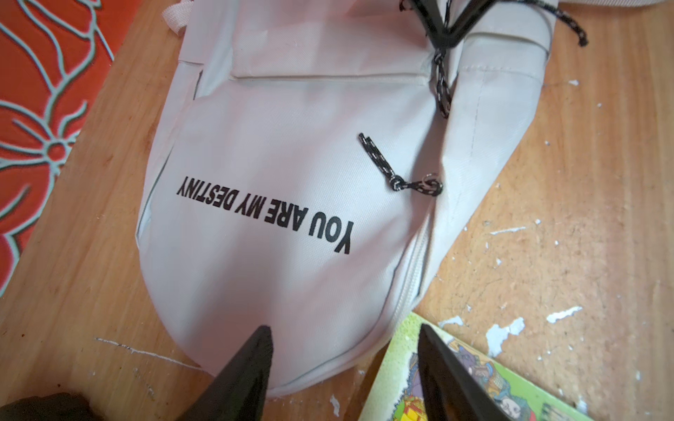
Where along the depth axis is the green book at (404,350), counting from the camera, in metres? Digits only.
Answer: 0.150
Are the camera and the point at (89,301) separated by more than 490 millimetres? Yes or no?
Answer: No.
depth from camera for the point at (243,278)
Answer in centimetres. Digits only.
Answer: 17.2
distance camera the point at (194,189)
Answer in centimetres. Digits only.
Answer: 21.0
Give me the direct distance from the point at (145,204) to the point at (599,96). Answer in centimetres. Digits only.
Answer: 37.7
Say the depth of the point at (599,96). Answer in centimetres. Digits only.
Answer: 16.0
